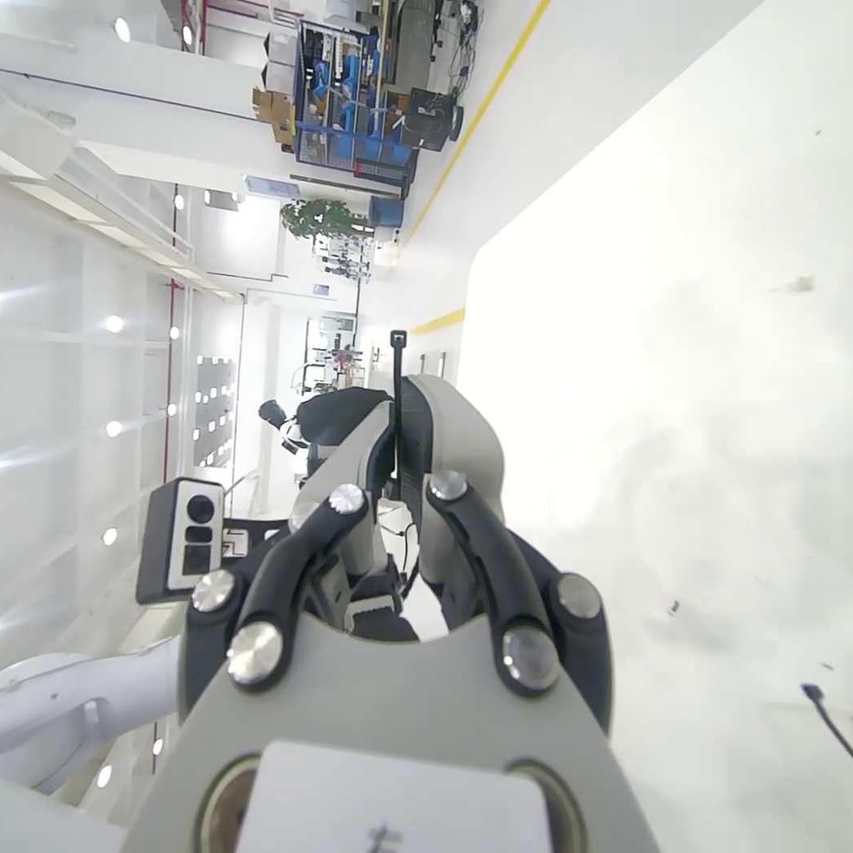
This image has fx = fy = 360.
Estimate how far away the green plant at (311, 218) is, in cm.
518.5
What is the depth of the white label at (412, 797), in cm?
4.2
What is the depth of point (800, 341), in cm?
18.4
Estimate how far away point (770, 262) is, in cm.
20.1
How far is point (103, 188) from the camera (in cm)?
476.2
